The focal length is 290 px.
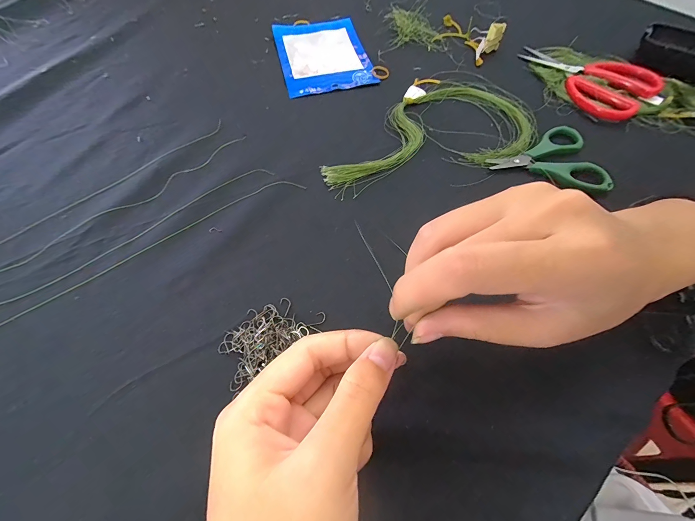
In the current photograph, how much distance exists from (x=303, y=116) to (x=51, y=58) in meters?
0.316

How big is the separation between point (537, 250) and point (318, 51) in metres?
0.367

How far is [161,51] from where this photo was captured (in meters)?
0.345

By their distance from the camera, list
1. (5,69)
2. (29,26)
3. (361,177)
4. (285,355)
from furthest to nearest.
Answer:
(29,26)
(5,69)
(361,177)
(285,355)

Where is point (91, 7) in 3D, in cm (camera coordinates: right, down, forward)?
(-34.8, -34.5, 40.0)

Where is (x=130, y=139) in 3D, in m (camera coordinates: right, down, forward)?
(-0.206, -0.115, 0.279)

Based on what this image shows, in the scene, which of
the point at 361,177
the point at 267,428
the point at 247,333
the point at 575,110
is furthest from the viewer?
the point at 575,110

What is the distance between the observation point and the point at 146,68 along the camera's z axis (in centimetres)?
33.1

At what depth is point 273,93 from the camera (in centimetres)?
31.2

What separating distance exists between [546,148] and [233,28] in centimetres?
39.4

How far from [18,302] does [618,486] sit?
571 mm

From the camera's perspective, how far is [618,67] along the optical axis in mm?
312

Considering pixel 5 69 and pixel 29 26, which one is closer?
pixel 5 69

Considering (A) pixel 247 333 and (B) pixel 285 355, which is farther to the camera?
(A) pixel 247 333

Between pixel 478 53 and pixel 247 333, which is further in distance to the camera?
pixel 478 53

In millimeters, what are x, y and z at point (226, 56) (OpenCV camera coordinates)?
(-141, -238, 343)

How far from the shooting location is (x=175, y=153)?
0.881 ft

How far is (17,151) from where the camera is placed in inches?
10.92

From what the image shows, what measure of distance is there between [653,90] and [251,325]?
44.1 centimetres

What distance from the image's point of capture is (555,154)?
26.2 cm

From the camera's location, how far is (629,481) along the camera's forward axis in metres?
0.337

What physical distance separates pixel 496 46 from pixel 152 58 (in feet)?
1.313

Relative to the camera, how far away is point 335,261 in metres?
0.217
